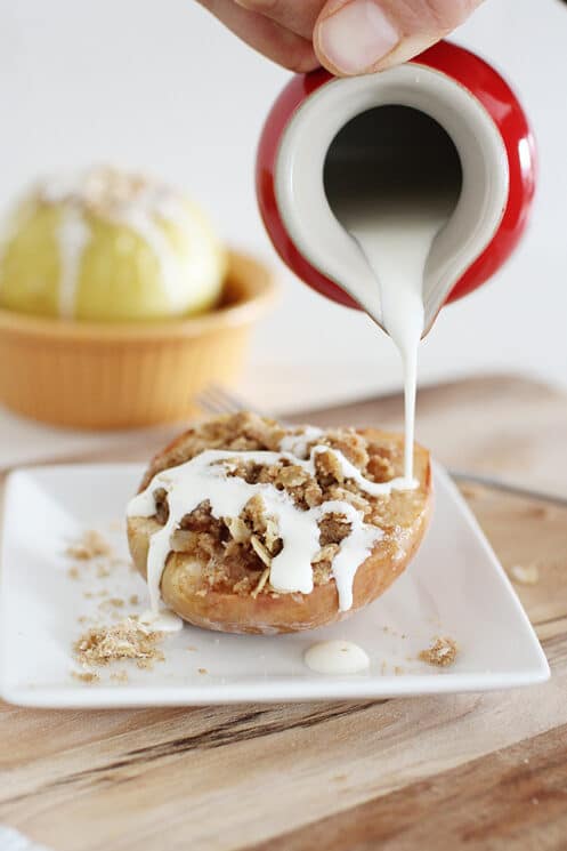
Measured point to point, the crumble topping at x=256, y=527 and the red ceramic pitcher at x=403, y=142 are 11 cm apart.
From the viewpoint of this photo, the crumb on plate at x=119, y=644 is 43 cm away.
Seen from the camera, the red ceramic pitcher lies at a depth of 46 cm.
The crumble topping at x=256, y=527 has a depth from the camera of 43 cm.
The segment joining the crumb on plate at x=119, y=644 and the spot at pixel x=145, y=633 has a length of 1 cm.
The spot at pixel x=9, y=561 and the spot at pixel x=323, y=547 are 9 cm apart.
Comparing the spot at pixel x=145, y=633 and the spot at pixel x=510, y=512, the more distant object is the spot at pixel x=510, y=512.
